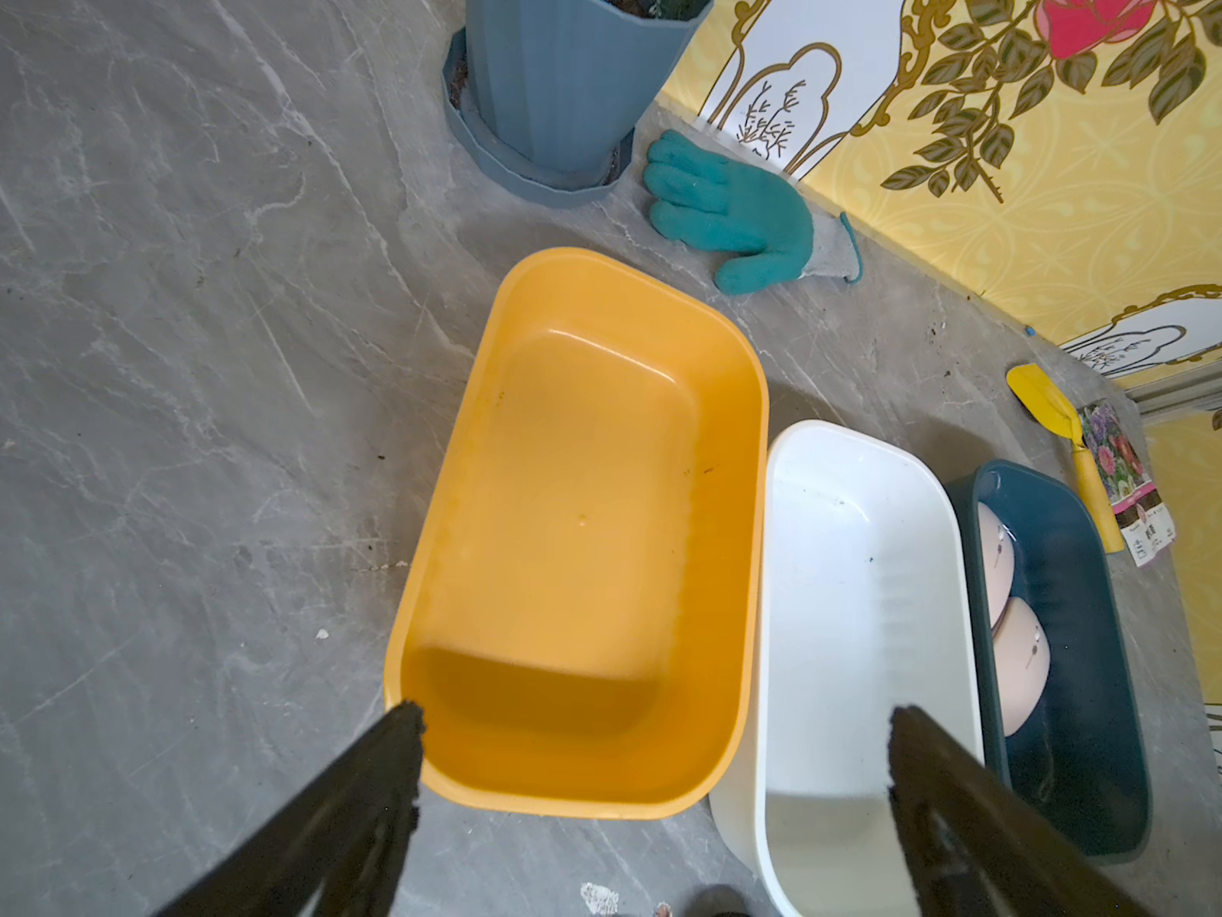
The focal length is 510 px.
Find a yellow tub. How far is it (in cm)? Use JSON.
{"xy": [575, 625], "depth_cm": 28.2}
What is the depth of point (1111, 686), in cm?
39.0
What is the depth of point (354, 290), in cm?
28.2
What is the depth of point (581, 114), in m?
0.306
